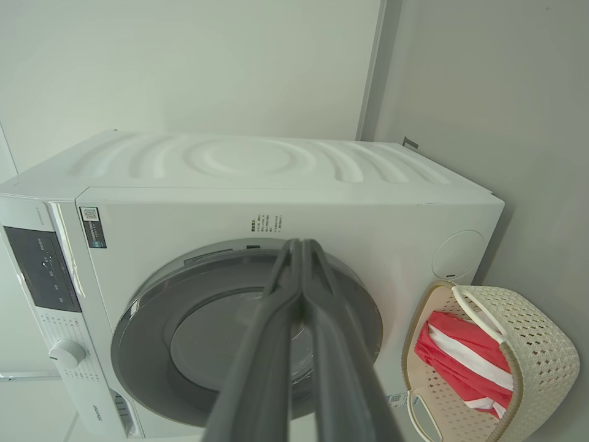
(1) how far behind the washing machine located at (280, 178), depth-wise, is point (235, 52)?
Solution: About 37.5 cm.
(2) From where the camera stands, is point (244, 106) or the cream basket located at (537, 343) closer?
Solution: The cream basket located at (537, 343).
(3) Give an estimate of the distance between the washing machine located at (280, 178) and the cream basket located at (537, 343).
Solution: About 46.5 cm.
